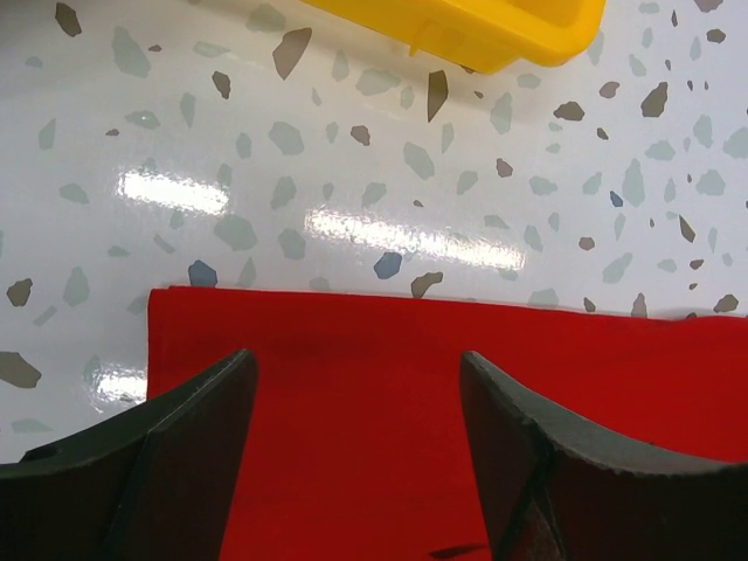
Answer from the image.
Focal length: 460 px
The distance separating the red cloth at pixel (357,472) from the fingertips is 10.9 centimetres.
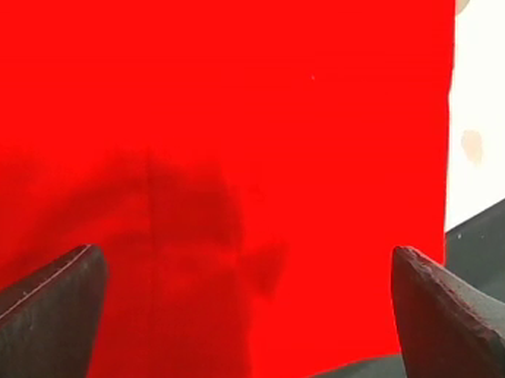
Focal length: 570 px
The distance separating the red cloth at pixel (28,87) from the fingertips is 7.6 centimetres.
